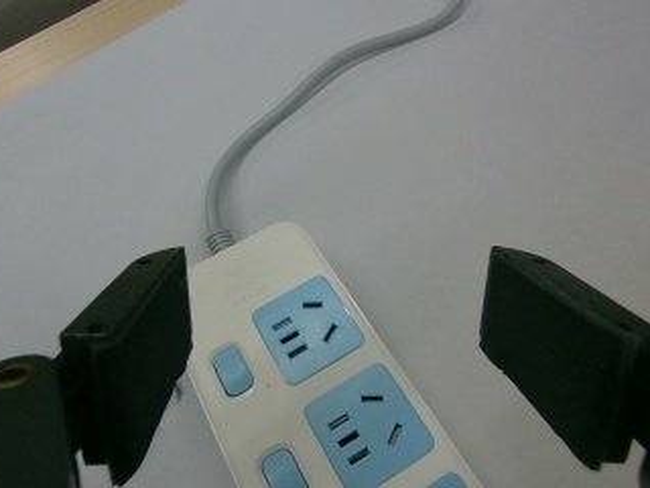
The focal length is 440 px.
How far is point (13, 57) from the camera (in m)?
0.368
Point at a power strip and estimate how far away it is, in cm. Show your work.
Location: (326, 421)
Edge pixels: (224, 453), (383, 344)
Size in the image = √((383 − 224)² + (453 − 344)²) = 193 px
Actual size ≈ 7.0 cm
Distance from the camera = focal length × actual size / size in the image = 440 × 7.0 / 193 = 16.0 cm
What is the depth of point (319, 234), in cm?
23.1
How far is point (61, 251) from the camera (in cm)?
23.8
